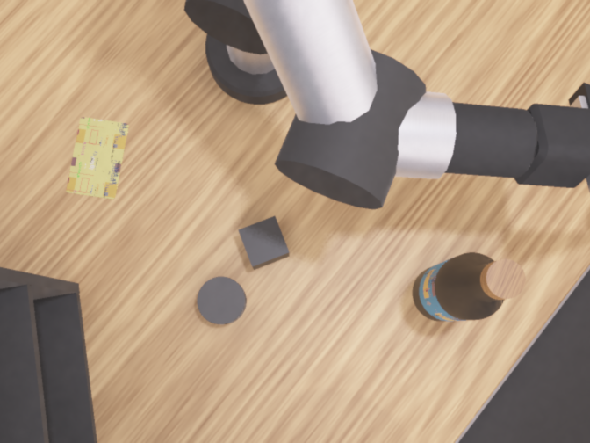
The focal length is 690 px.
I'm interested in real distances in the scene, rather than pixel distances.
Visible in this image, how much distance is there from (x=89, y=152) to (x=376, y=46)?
0.343 metres

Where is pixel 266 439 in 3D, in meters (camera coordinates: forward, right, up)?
(0.720, -0.030, -0.227)

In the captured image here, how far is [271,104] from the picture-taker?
0.774 metres

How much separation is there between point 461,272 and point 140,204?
0.361 metres

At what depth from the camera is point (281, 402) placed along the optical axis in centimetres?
72.5

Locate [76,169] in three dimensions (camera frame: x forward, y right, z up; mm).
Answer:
(760, -238, 57)

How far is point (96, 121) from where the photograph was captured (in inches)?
30.26

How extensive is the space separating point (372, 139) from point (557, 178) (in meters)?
0.171

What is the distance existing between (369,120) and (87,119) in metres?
0.408

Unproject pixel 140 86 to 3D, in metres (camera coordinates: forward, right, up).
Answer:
(0.776, -0.172, 0.151)

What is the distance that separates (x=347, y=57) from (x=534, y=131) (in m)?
0.166

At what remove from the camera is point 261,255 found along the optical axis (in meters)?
0.708

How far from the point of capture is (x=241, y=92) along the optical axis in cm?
74.3

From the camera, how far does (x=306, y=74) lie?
45.3 centimetres

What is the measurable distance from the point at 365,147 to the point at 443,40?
1.213ft

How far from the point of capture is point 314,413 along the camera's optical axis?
724mm

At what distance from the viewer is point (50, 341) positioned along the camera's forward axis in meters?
0.723

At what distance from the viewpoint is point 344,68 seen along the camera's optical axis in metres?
0.454
